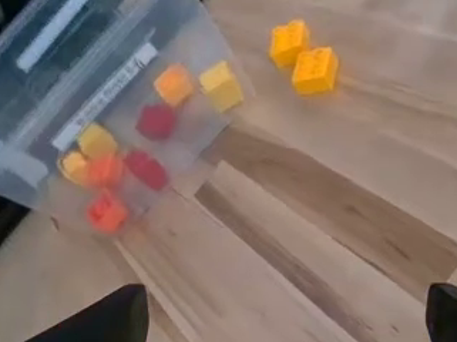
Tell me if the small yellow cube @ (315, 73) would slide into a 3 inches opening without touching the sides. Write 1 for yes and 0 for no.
1
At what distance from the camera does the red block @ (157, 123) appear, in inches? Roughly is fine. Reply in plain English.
16 inches.
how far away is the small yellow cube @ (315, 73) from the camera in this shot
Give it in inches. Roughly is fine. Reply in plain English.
The camera is 15 inches from the small yellow cube @ (315, 73).
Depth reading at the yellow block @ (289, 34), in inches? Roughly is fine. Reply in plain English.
Close to 17 inches.
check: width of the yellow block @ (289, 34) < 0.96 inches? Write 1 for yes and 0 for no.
0
